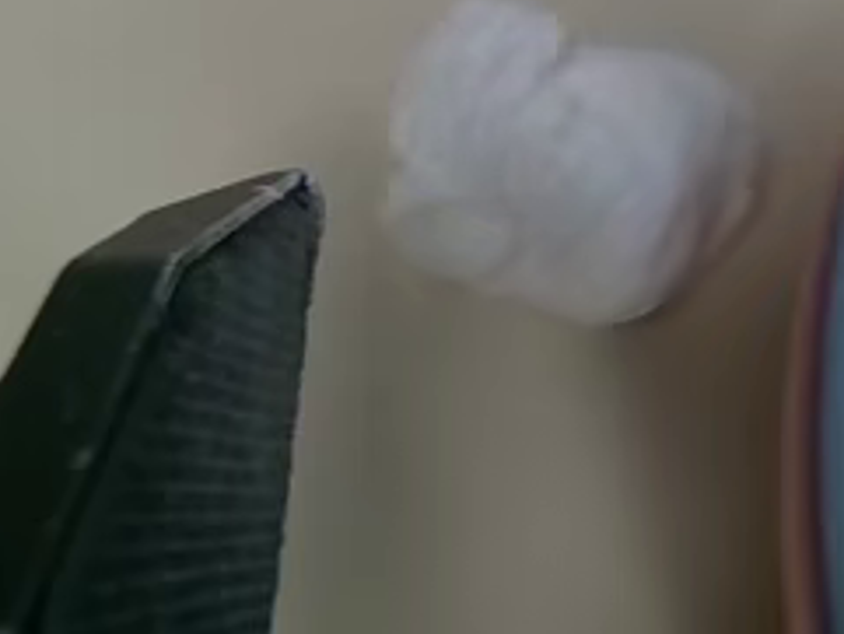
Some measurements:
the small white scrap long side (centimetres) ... 4.0
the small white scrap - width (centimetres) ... 2.8
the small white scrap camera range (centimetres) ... 14.0
